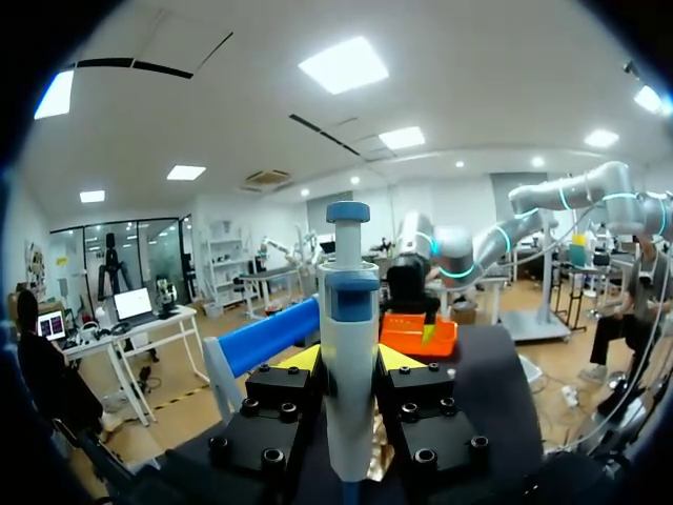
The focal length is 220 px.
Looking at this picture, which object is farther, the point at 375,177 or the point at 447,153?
the point at 375,177

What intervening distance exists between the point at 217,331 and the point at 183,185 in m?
2.79

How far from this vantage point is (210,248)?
4.12 meters

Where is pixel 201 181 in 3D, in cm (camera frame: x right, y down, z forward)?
(-273.6, -153.8, 333.1)

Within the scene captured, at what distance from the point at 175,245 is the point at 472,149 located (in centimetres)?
691.0

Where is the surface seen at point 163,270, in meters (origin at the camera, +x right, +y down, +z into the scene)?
(-4.550, 0.183, 4.145)

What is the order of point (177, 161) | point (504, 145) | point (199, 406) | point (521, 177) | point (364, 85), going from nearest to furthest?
point (199, 406), point (364, 85), point (177, 161), point (504, 145), point (521, 177)

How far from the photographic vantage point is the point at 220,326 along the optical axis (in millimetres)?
3124

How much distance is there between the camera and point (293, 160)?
11.275ft

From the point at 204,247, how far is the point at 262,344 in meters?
4.71

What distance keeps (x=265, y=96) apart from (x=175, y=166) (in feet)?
6.57

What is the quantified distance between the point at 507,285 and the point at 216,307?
229.44 inches

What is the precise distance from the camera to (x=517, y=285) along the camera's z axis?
3629mm

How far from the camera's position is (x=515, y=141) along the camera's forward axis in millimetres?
2536

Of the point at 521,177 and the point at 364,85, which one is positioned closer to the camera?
the point at 364,85

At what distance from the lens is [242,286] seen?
3.54m

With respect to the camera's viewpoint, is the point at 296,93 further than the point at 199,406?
Yes

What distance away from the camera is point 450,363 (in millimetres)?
581

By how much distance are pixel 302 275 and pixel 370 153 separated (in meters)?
2.36

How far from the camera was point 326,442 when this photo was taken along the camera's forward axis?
345mm

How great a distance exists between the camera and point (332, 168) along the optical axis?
4.16 m

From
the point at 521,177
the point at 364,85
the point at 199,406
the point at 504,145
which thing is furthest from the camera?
the point at 521,177

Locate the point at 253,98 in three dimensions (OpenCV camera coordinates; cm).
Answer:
(-89.9, -158.9, 157.3)
